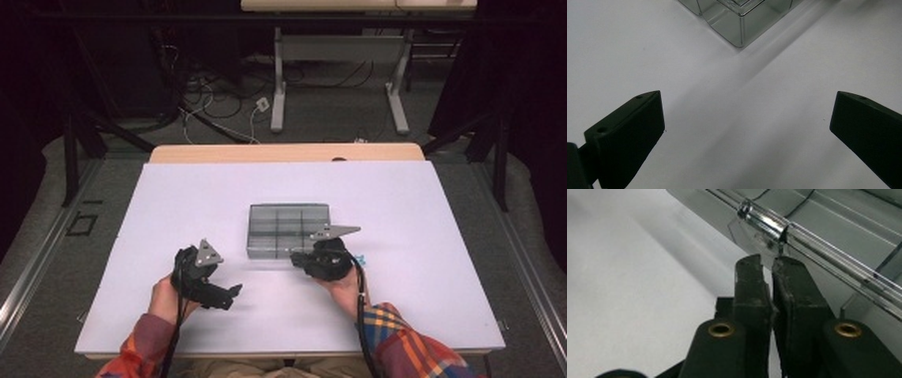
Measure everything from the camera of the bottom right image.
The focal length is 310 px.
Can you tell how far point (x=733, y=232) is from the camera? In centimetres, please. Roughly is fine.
Approximately 12 centimetres
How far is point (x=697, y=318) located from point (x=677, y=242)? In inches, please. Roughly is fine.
Approximately 2 inches
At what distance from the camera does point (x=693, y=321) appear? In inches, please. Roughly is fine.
Approximately 6 inches
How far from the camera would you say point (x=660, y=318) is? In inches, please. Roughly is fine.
Approximately 6 inches
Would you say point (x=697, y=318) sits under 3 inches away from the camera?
No
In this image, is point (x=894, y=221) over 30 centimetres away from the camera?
No
